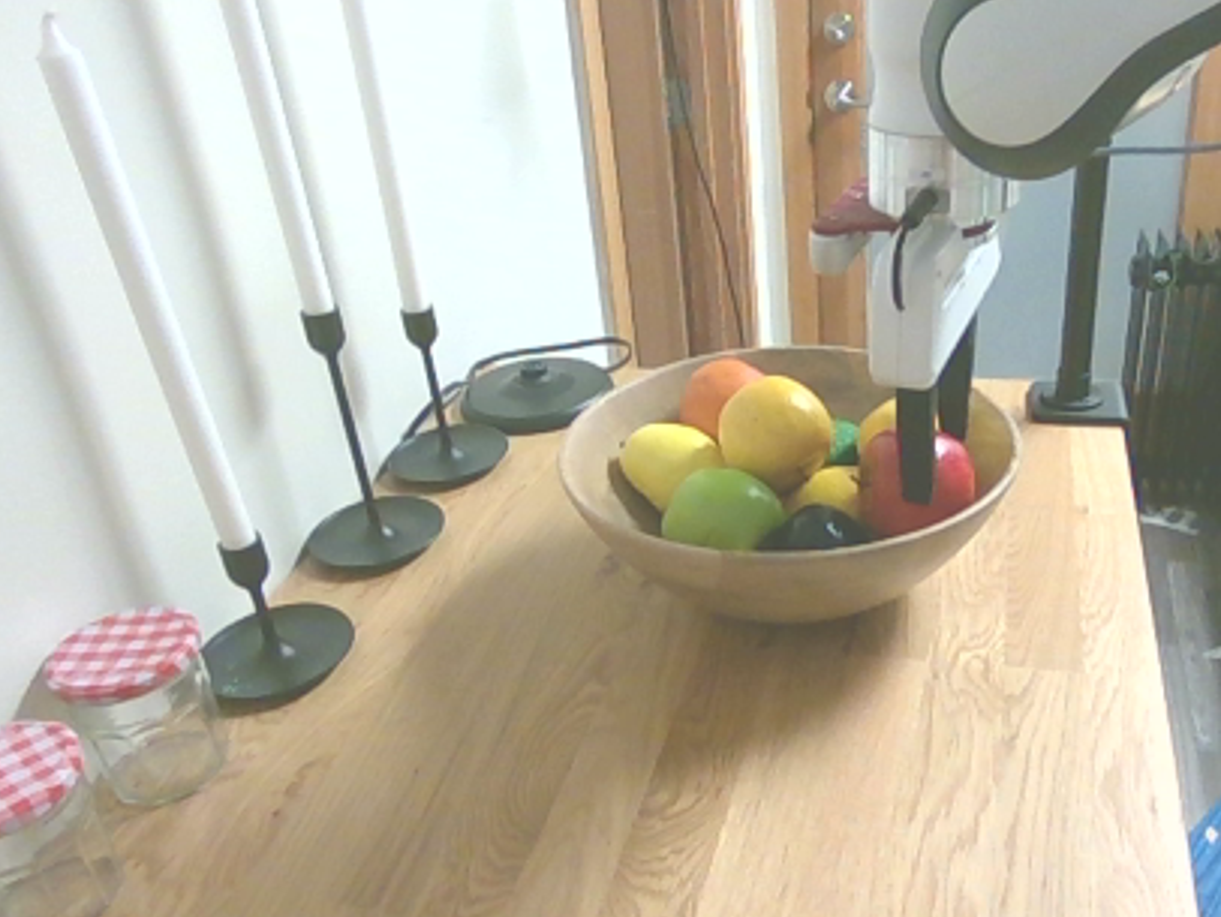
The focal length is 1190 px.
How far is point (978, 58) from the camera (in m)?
0.509
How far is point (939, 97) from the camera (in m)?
0.532
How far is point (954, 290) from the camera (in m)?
0.673
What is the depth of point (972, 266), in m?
0.712
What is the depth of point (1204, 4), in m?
0.468
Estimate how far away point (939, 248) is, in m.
0.629
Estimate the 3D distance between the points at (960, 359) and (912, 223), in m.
0.180
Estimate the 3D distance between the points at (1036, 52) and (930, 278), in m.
0.145
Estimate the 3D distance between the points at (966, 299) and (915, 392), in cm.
6.8
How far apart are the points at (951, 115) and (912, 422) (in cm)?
21.5
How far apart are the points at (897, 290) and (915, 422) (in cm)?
10.8
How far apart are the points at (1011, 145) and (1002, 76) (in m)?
0.031
